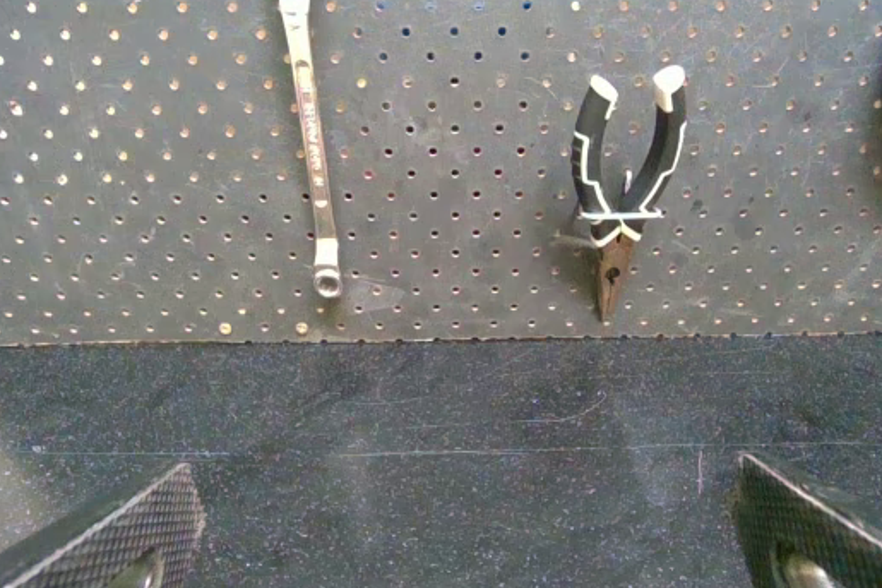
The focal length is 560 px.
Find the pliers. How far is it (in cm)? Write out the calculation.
Position in the image: (619, 201)
Opposite edges: (575, 179), (660, 196)
Span in pixels = √((660 - 575)² + (196 - 179)²) = 87 px
Actual span ≈ 4.9 cm
Depth = focal length × actual span / span in pixels = 560 × 4.9 / 87 = 31.5 cm
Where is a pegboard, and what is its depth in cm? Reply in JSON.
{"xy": [115, 211], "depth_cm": 33.7}
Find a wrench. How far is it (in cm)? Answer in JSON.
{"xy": [324, 270], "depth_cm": 35.3}
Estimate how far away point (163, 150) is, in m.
0.32
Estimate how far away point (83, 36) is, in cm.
29.3
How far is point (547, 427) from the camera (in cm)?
31.4
